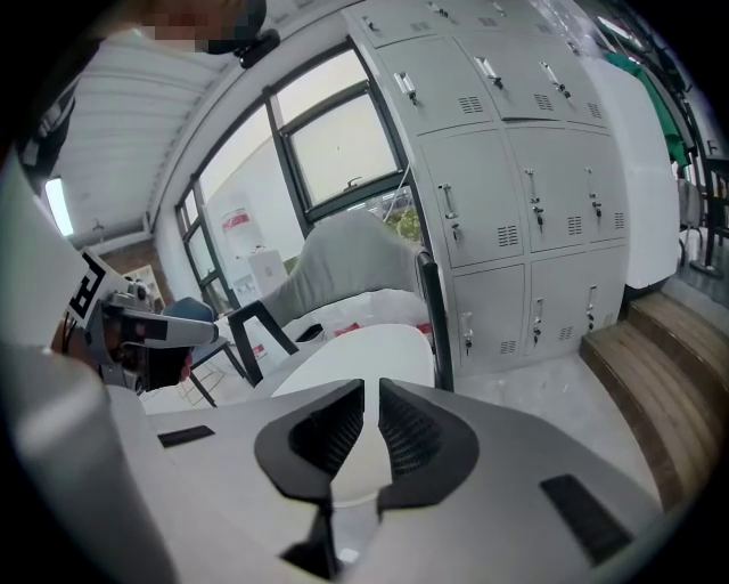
deeper object, the spot at [235, 254] vs the spot at [248, 359] ... The spot at [235, 254].
camera range to the spot at [243, 295] ... 105.9 cm.
distance camera to the spot at [370, 204] ... 130.6 cm.
depth of the spot at [276, 191] ... 141.8 cm.
the spot at [334, 356] camera depth ... 42.9 cm.
the spot at [227, 378] observed depth ... 129.5 cm.
range the spot at [276, 191] to the spot at [334, 356] ... 172.2 cm.
